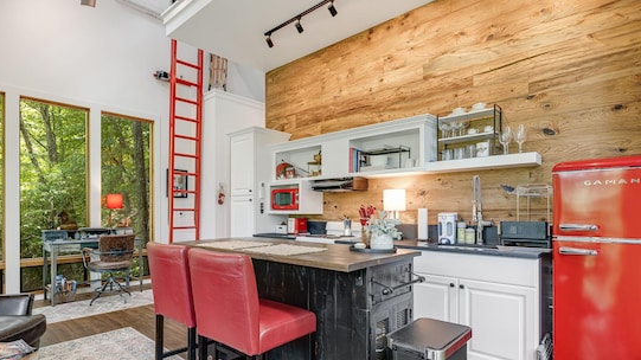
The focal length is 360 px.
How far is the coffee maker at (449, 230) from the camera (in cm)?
313.5
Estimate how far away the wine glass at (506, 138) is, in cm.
300.4
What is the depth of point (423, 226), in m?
3.551
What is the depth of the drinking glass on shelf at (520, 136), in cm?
289.6
